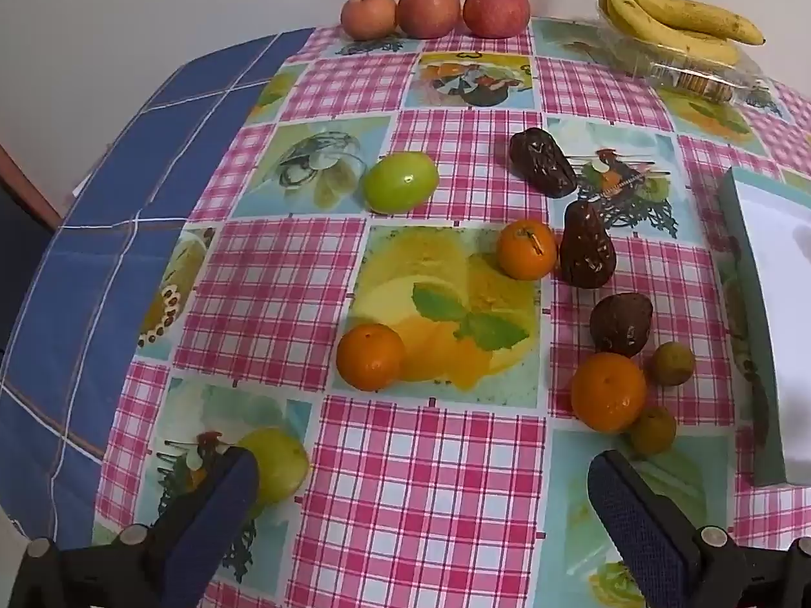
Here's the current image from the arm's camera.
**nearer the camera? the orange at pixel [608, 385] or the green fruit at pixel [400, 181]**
orange

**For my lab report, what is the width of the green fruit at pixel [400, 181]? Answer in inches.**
1.9

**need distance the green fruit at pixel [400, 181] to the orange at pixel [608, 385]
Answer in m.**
0.167

